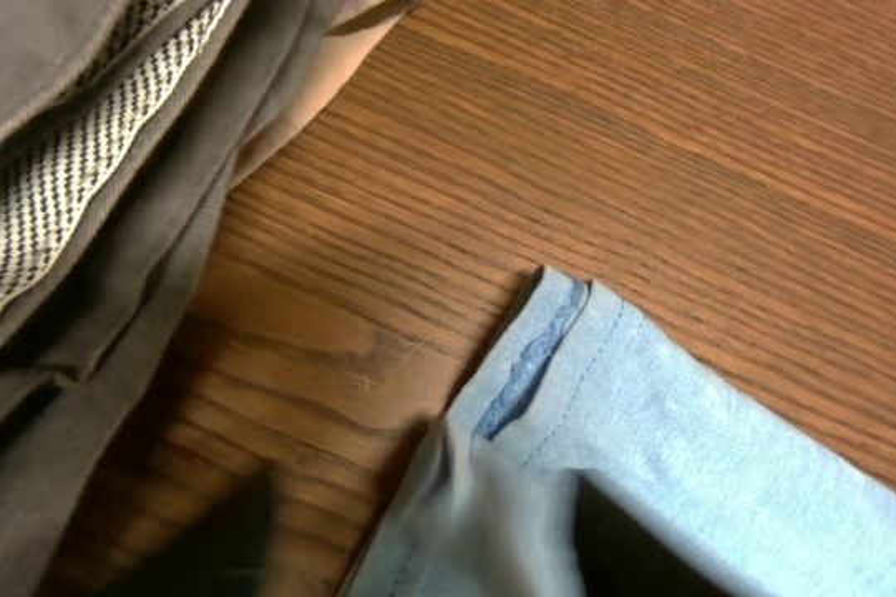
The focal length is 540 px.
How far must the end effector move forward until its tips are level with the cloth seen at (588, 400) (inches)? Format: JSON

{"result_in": 1.7}

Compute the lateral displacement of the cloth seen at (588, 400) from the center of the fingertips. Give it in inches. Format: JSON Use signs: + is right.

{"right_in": 1.7}

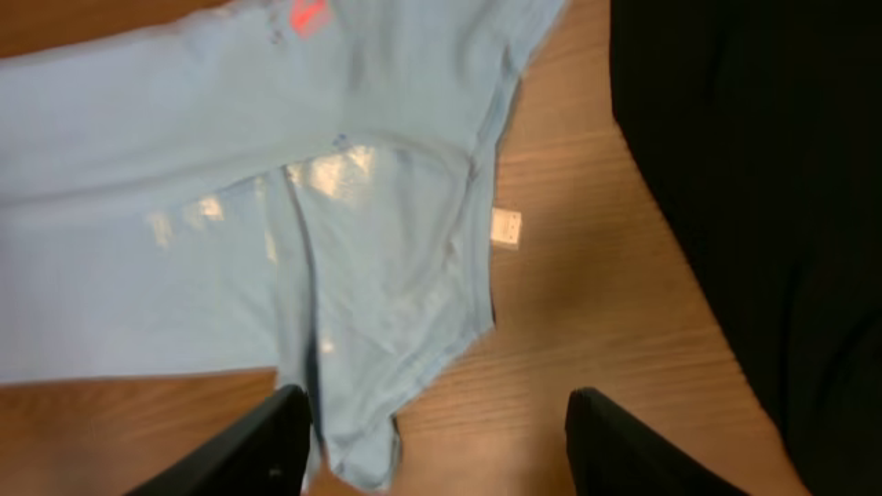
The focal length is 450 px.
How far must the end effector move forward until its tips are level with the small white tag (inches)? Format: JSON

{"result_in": 10.7}

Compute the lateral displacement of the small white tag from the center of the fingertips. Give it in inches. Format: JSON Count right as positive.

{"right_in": 2.2}

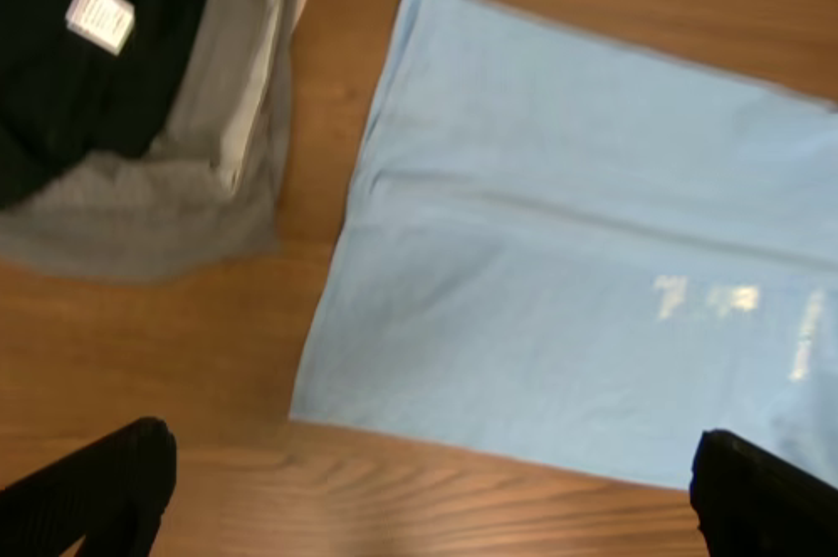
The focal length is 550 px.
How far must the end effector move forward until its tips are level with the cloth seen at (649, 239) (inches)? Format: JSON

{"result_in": 12.7}

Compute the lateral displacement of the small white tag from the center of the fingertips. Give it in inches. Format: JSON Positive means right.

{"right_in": -7.4}

